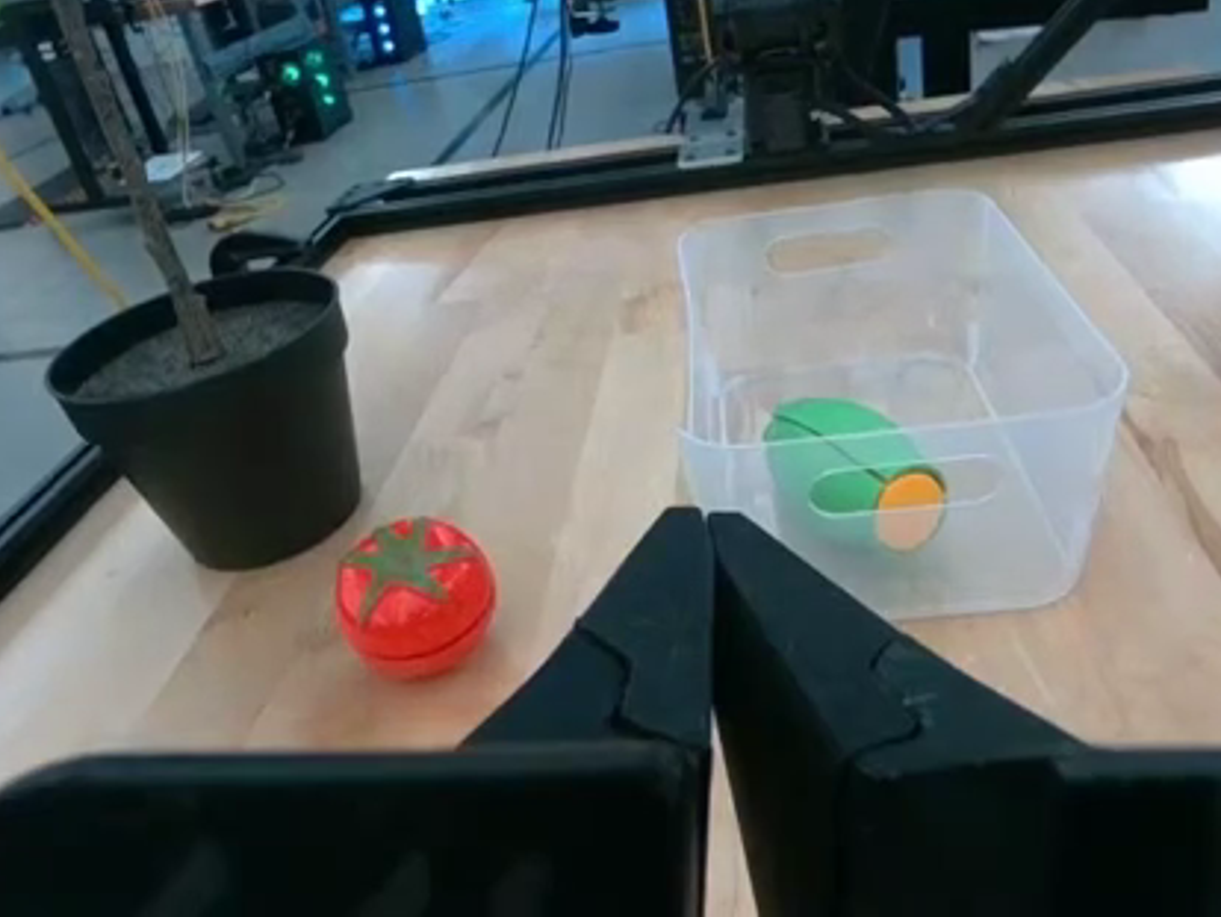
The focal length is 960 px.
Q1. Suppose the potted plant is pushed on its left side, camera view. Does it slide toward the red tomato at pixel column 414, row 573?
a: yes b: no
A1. a

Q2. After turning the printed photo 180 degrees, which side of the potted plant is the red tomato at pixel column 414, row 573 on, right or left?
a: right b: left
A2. b

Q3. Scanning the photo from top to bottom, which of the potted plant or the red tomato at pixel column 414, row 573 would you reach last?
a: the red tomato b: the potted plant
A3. a

